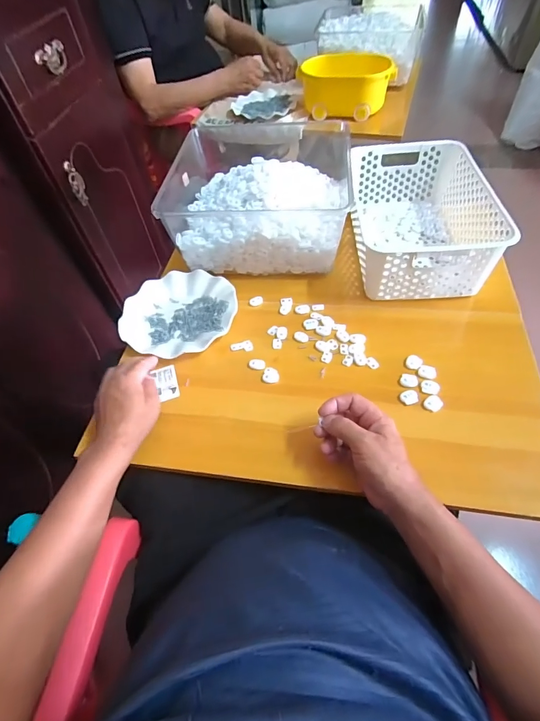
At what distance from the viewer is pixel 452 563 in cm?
33.6

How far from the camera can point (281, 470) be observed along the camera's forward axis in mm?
454

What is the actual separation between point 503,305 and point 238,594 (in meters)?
0.549

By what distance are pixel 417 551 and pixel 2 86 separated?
0.898 metres

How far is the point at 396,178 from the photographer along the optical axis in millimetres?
723

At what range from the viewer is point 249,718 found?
0.210 m

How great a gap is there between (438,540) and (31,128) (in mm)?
892

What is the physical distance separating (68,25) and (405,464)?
992 millimetres

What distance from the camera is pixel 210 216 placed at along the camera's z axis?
629 mm

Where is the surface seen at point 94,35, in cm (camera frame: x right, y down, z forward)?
(-37.9, -70.3, 81.0)

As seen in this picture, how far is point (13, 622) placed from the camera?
0.305m

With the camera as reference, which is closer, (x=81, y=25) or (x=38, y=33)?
(x=38, y=33)

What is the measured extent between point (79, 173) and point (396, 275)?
68.8 cm

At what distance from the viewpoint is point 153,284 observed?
0.657m

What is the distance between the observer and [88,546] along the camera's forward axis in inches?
15.13

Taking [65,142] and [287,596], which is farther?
[65,142]

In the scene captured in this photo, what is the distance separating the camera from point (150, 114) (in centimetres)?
112.4

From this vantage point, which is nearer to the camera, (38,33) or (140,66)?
(38,33)

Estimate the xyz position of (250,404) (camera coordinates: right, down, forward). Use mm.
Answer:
(-27, 60, 510)

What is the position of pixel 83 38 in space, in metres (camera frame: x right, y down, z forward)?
(-0.387, -0.668, 0.778)

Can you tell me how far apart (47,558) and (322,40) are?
133.9 centimetres

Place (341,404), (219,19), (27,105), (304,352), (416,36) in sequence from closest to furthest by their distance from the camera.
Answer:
(341,404) → (304,352) → (27,105) → (416,36) → (219,19)

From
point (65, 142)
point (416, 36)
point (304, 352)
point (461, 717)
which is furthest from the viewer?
point (416, 36)
